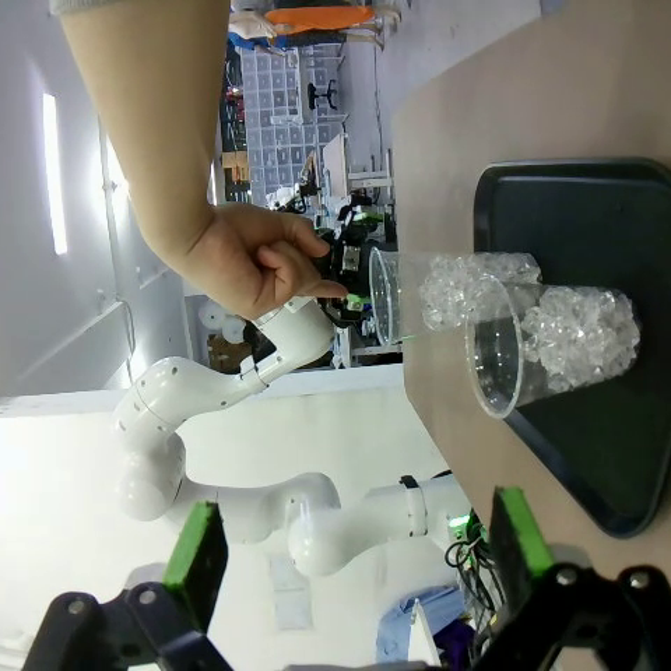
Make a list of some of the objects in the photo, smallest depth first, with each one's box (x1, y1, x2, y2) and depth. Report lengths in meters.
1. clear plastic cup: [466, 277, 640, 419], 0.271 m
2. blue cloth: [376, 586, 466, 663], 2.169 m
3. white storage rack: [240, 45, 341, 207], 6.654 m

